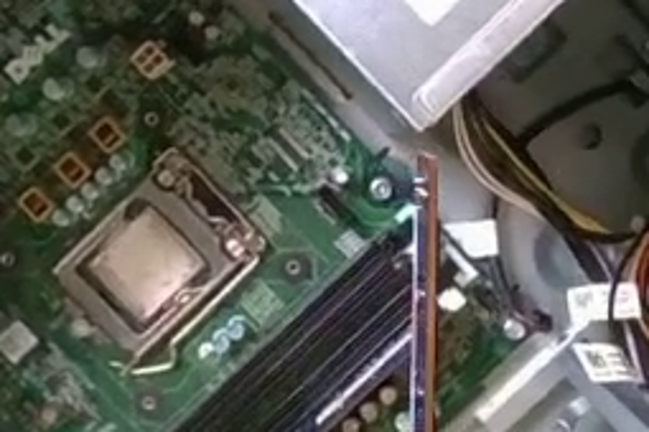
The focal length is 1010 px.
From where the picture was taken, the motherboard at (69, 324) is about 14.7 inches away.
From where the picture was taken, the processor socket is about 14.5 inches away.
From the image, the width of the processor socket is estimated at 2.6 inches.
